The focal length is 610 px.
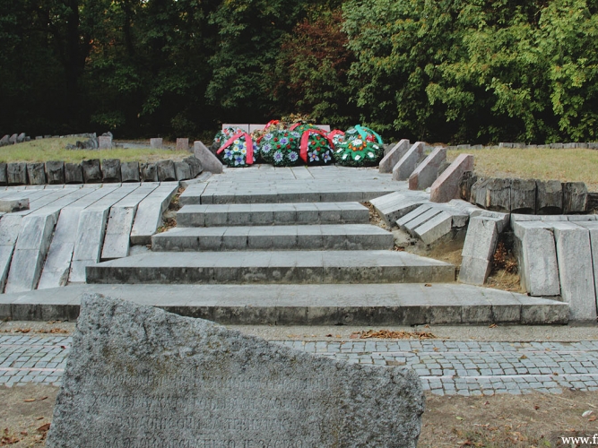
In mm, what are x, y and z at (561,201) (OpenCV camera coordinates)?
(2205, -192, 5040)

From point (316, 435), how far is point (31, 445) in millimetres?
1438

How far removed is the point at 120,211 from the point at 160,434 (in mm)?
4184

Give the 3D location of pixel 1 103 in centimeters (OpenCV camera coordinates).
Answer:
(-1240, -502, 2552)

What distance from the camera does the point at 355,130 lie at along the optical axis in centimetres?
1117

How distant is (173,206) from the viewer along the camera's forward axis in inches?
272

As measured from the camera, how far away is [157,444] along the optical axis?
2252mm

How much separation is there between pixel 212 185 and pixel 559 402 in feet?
18.8

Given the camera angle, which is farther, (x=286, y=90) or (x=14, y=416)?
(x=286, y=90)

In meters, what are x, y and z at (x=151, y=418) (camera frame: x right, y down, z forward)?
(-0.54, 0.72, 2.26)

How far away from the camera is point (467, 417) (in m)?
2.99

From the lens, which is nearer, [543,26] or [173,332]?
[173,332]

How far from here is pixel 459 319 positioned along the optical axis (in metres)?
4.39

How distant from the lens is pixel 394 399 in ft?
7.19

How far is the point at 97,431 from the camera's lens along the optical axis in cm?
227

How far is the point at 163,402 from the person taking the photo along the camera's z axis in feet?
7.40

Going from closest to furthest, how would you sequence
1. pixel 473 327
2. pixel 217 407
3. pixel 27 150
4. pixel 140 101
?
1. pixel 217 407
2. pixel 473 327
3. pixel 27 150
4. pixel 140 101

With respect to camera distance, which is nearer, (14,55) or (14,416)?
(14,416)

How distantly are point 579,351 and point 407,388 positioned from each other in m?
2.22

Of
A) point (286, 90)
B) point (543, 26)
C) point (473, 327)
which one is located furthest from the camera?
point (286, 90)

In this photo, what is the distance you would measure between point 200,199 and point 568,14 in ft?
34.9

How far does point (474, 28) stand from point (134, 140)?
14914 millimetres

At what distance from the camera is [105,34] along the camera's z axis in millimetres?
25981
